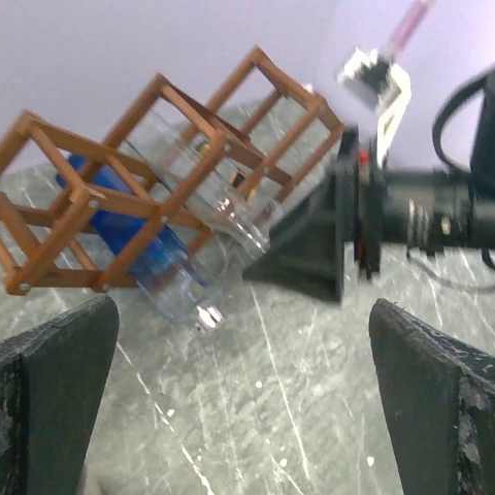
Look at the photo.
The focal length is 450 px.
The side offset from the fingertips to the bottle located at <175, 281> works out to 0.094 m to the left.
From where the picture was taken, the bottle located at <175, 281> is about 0.512 m away.
